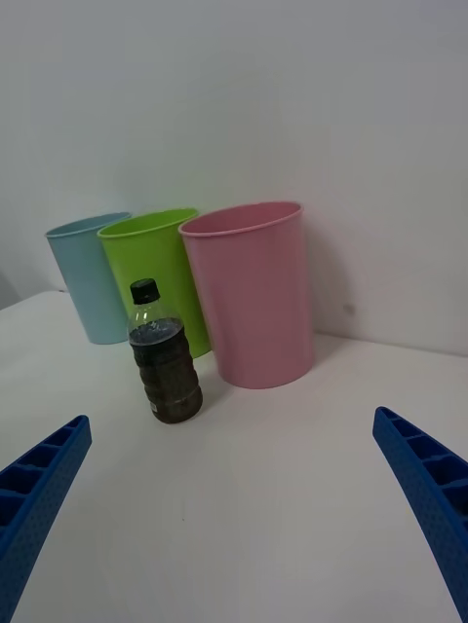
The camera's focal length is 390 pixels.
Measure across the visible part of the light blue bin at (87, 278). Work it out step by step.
Real size ≈ 23.8 cm
Edge pixels: (88, 218), (88, 337)
Size in the image = 337 - 218 = 119 px
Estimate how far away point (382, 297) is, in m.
0.535
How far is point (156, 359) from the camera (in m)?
0.447
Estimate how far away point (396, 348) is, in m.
0.548
